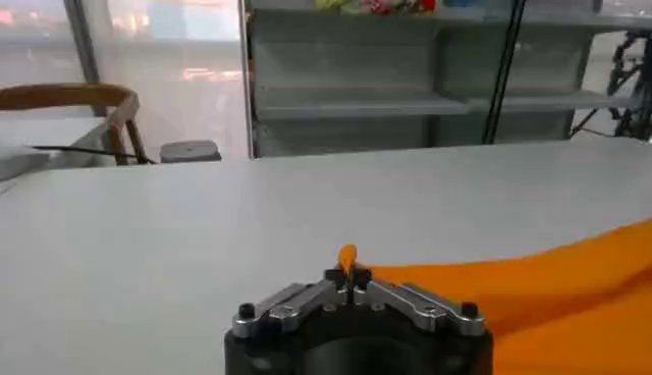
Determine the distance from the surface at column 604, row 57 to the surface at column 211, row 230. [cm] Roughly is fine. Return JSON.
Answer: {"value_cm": 212}
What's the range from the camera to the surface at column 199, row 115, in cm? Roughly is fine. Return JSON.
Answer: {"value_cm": 171}
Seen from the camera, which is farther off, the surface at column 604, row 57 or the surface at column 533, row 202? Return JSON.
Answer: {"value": "surface at column 604, row 57"}
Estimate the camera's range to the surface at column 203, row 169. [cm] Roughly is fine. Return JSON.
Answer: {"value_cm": 52}
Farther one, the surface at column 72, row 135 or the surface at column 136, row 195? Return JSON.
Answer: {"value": "surface at column 72, row 135"}
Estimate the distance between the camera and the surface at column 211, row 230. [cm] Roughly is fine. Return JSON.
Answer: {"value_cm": 37}
